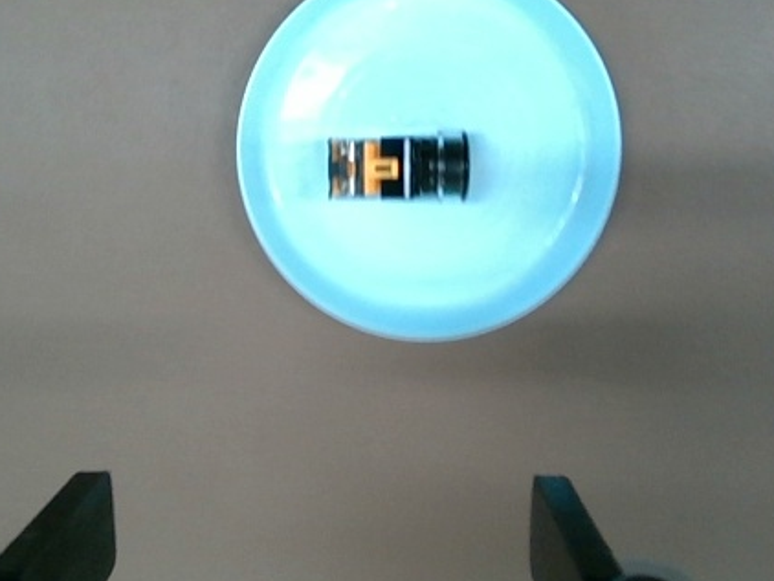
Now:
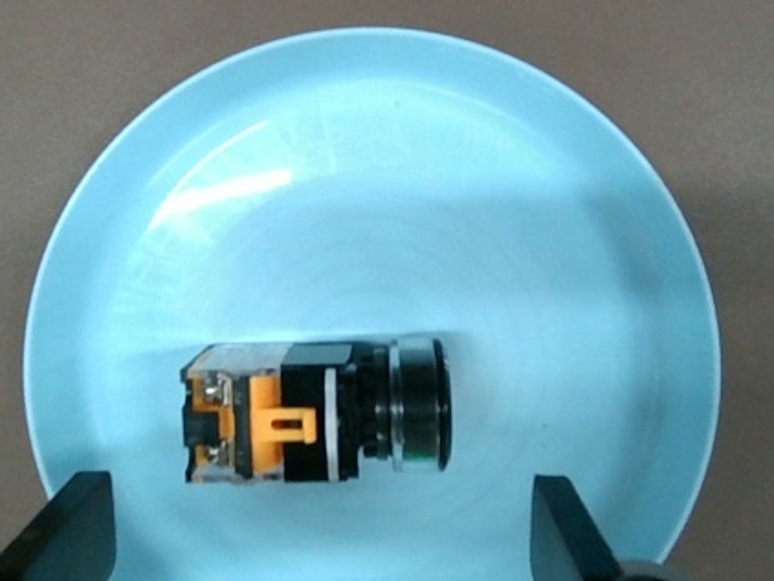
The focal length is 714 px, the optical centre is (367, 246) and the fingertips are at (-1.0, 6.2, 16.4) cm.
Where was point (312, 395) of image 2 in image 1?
[397, 150]
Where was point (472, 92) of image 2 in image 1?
out of view
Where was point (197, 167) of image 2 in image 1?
[329, 34]
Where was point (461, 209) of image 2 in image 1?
[481, 61]
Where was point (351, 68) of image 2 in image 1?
out of view
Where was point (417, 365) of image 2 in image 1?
[453, 144]
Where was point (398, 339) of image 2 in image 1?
[443, 132]
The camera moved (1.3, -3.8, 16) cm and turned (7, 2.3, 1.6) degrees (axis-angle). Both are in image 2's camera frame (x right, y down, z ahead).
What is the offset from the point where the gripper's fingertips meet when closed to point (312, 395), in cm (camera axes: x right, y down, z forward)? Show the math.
Match in image 1: (397, 150)
Lens distortion: small
With the camera's turn undone = (397, 150) rotated by (-7, -2.3, -1.6) degrees = (367, 237)
Shift in y = 237 − 395 = -158 px
Pixels from centre = 237 − 246 = -9 px
Depth = (focal length × move down − pixels from centre × move ahead) / shift = (714 × (-3.8) − (-9) × 16) / (-158) = (-2713.2 − (-144)) / (-158) = -2569.2 / (-158) = 16.3 cm
Right of the camera = (x − centre x) × depth / focal length = (312 − 367) × 16.3 / 714 = -1.3 cm
Down from the camera = (y − centre y) × depth / focal length = (395 − 246) × 16.3 / 714 = 3.4 cm
From the fingertips = (right, down, depth) − fingertips = (-1.3, 3.4, 16.3) − (-1.0, 6.2, 16.4) = (-0.3, -2.8, -0.1) cm
Between the fingers? no
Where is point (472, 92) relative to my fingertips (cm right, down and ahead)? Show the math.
Match in image 1: out of view, so can't triangulate
Depth ≈ 19.1 cm
Right of the camera = (x − centre x) × depth / focal length = (472 − 367) × 19.1 / 714 = 2.8 cm
Down from the camera = (y − centre y) × depth / focal length = (92 − 246) × 19.1 / 714 = -4.1 cm
From the fingertips = (right, down, depth) − fingertips = (2.8, -4.1, 19.1) − (-1.0, 6.2, 16.4) = (3.8, -10.3, 2.7) cm
Between the fingers? no
